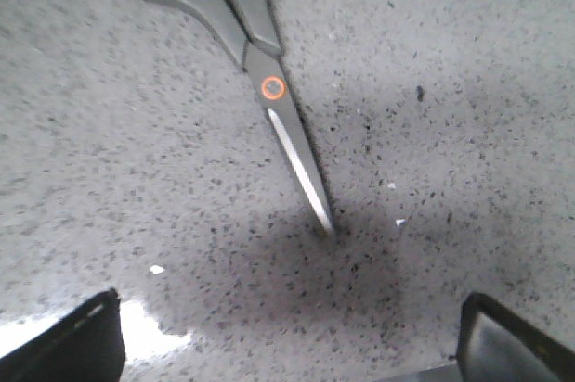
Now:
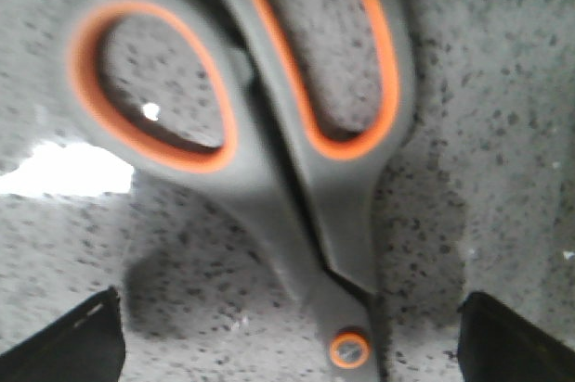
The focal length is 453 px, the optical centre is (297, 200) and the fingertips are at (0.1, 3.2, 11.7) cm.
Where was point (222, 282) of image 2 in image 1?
[192, 68]
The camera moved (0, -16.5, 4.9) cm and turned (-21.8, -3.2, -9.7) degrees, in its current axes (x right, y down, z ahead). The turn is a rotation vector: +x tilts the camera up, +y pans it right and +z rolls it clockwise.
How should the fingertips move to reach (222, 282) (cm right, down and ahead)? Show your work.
Match in image 1: (192, 68)
Lens distortion: small
Corrected for the turn = (192, 68) rotated by (21.8, 3.2, 9.7) degrees = (243, -170)
Parallax in y = -170 − 282 = -452 px
Pixels from centre = -170 − 200 = -370 px
Depth = (focal length × move down − pixels from centre × move ahead) / parallax = (453 × (-16.5) − (-370) × 4.9) / (-452) = (-7474.5 − (-1813)) / (-452) = -5661.5 / (-452) = 12.5 cm
Right of the camera = (x − centre x) × depth / focal length = (222 − 297) × 12.5 / 453 = -2.1 cm
Down from the camera = (y − centre y) × depth / focal length = (282 − 200) × 12.5 / 453 = 2.3 cm
Offset = (right, down, depth) − fingertips = (-2.1, 2.3, 12.5) − (0.1, 3.2, 11.7) = (-2.2, -0.9, 0.8) cm
Would the fingertips close on that exact spot? maybe
